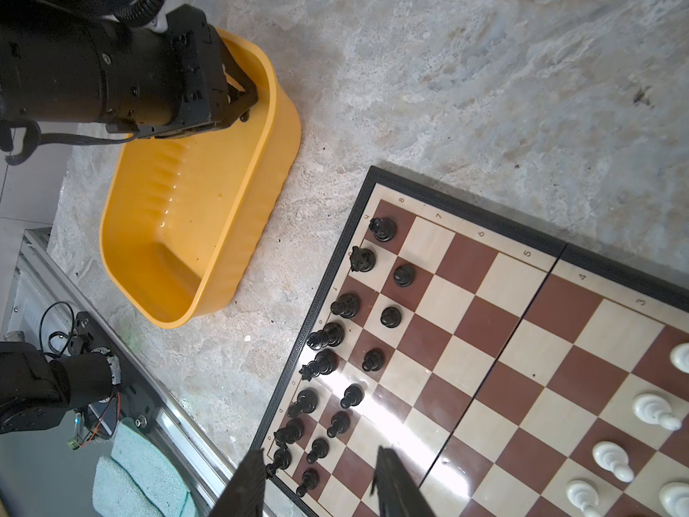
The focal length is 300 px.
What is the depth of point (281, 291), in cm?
31.1
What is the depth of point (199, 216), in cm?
35.0
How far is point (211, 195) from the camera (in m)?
0.341
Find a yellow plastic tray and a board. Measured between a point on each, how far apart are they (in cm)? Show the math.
Yellow plastic tray: at (194, 191), depth: about 35.3 cm
Board: at (530, 341), depth: about 20.5 cm
Gap in the image plane: about 31.9 cm
Depth gap = 35.3 - 20.5 = 14.8 cm
Total distance = sqrt(gap in the image plane^2 + depth gap^2) = sqrt(31.9^2 + 14.8^2) = 35.2 cm
